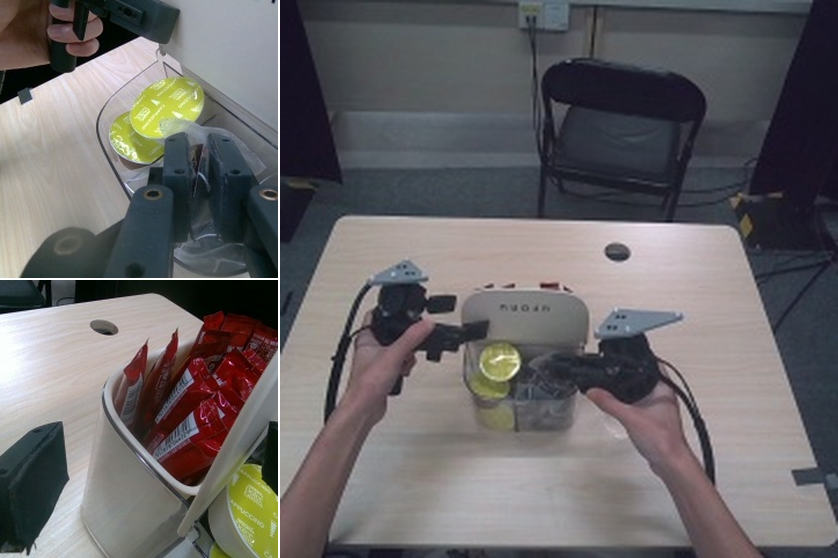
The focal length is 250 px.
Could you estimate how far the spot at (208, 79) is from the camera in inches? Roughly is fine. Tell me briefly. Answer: 6 inches from the camera.
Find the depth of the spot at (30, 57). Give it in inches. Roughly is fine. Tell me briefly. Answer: Its depth is about 10 inches.
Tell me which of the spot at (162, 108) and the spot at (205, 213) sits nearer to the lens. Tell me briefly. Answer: It's the spot at (205, 213).
